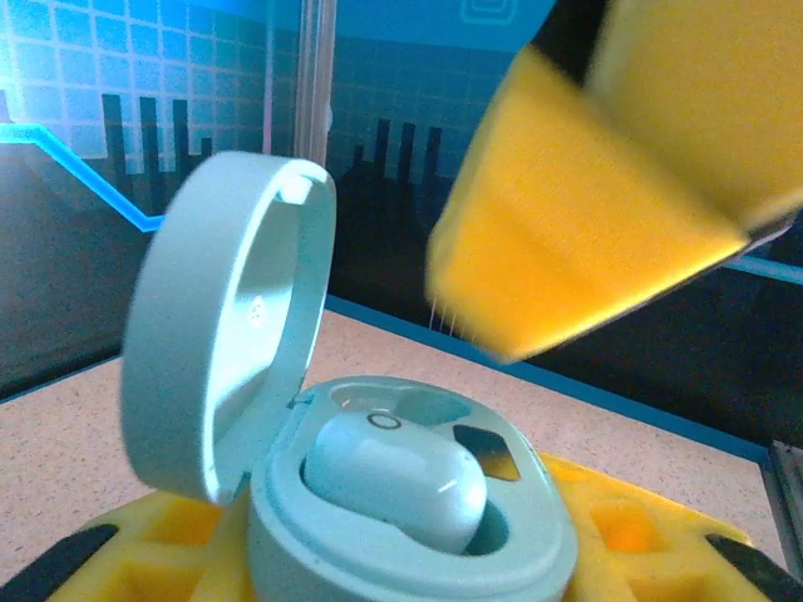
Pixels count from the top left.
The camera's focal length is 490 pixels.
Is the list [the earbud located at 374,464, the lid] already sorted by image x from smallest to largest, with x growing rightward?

no

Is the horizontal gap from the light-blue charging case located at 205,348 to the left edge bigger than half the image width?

no

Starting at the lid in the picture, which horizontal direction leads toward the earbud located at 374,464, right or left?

right

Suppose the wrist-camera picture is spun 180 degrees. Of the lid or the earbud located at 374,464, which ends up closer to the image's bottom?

the lid

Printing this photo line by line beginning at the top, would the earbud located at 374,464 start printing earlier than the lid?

no

